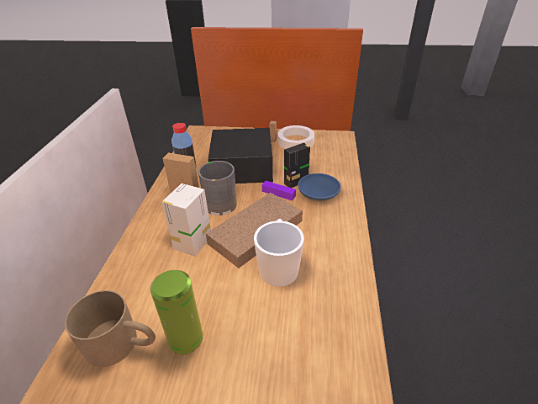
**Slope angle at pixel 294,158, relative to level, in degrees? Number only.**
90

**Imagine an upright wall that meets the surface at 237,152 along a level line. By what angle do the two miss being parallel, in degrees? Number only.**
90

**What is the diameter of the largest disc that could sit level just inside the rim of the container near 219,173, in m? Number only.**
0.069

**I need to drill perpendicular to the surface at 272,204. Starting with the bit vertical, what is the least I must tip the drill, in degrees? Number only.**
0

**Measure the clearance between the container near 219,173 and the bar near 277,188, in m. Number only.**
0.067

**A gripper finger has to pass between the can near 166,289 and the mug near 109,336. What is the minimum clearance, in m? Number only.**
0.013

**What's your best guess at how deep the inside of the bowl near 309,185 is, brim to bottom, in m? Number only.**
0.019

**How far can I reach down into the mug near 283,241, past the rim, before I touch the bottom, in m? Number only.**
0.079

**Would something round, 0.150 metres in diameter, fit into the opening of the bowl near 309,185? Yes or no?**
No

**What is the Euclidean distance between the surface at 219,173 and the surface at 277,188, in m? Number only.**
0.135

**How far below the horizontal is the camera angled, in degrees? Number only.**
38

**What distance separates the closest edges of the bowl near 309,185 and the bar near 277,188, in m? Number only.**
0.006

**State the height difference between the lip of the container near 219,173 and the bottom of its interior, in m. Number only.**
0.090

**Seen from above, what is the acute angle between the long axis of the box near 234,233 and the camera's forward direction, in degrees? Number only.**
45

